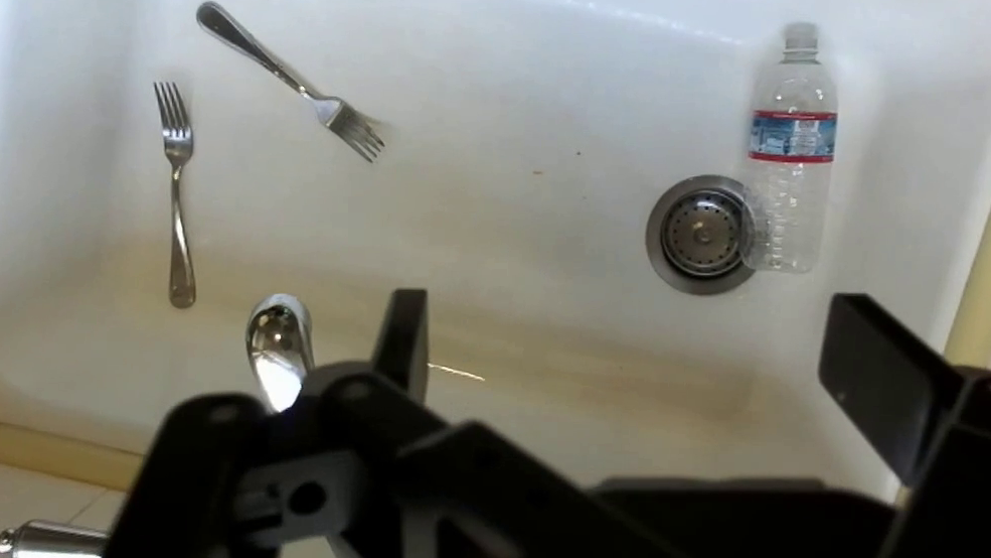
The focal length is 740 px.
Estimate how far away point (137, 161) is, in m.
0.69
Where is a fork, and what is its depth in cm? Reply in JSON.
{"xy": [340, 117], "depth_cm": 68.3}
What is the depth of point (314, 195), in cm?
70.1
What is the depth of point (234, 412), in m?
0.11
